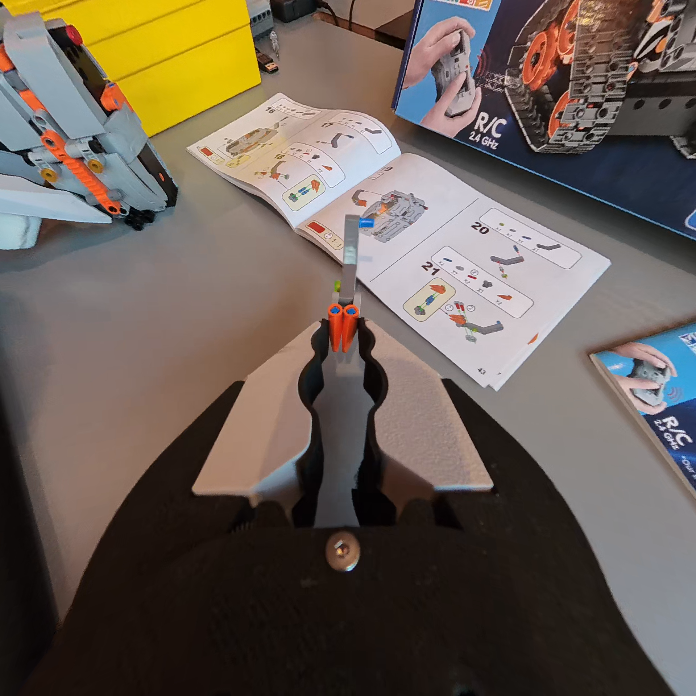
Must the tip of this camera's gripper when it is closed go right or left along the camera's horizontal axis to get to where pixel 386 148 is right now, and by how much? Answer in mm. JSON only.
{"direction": "right", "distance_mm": 35}

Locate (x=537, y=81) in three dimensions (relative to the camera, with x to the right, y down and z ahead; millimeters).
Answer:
(119, -167, 183)

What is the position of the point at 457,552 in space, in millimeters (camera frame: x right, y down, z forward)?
(19, 35, 50)

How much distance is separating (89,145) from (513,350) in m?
0.295

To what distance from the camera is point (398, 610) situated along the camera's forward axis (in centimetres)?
4.3

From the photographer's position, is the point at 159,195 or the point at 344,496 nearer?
the point at 344,496

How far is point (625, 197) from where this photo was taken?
6.99 inches

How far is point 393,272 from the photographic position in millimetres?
201

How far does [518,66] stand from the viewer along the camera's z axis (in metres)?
0.186

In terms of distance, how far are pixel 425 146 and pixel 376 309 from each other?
180mm

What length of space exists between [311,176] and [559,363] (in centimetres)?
22.0

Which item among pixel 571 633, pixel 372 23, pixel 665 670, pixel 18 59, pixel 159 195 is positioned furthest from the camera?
pixel 372 23

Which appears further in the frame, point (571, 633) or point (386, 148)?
point (386, 148)

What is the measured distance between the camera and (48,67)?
0.161 m

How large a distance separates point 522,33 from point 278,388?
0.257 m

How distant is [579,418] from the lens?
0.500ft

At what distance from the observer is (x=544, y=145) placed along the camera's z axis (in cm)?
19.3

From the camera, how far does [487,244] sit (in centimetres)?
20.7

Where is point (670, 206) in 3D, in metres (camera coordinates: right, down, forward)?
(0.184, -0.081, 0.167)

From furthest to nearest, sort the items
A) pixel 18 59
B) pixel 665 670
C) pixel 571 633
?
pixel 18 59, pixel 665 670, pixel 571 633

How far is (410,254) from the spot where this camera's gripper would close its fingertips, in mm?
88

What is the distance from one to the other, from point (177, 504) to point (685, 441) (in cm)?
21.3

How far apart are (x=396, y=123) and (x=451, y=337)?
23.9cm

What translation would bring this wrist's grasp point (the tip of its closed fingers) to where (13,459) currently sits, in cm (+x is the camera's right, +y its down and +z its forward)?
(-19.6, 7.9, 2.0)

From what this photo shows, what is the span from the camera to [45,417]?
18.4cm

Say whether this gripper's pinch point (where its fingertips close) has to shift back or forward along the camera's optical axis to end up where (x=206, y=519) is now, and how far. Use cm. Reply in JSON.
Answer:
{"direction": "back", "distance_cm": 9.4}

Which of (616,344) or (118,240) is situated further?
(118,240)
